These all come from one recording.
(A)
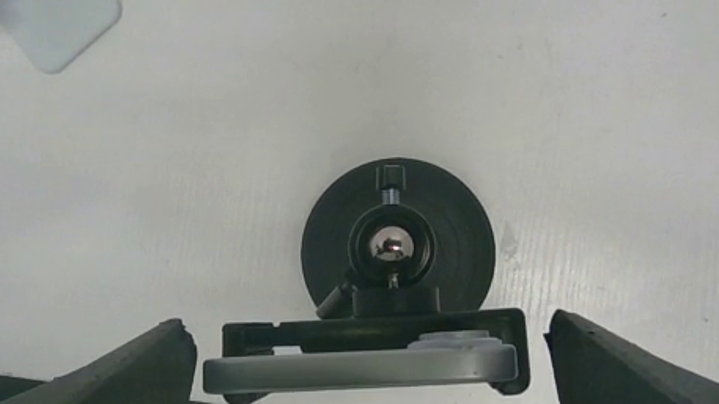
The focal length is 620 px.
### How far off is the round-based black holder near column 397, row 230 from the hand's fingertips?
Roughly 5.0 cm

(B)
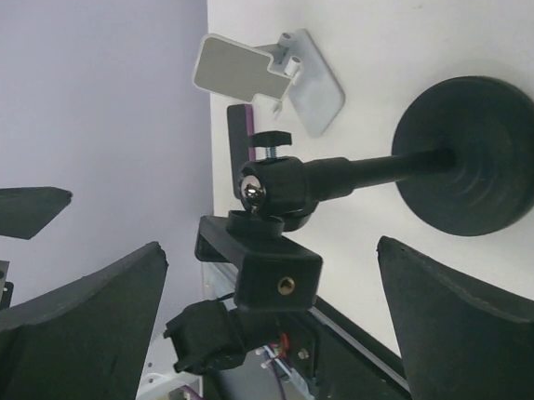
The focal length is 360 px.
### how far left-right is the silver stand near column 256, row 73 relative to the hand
Left by 1.8 cm

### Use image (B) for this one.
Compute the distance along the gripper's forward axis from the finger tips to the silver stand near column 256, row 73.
Roughly 24.3 cm

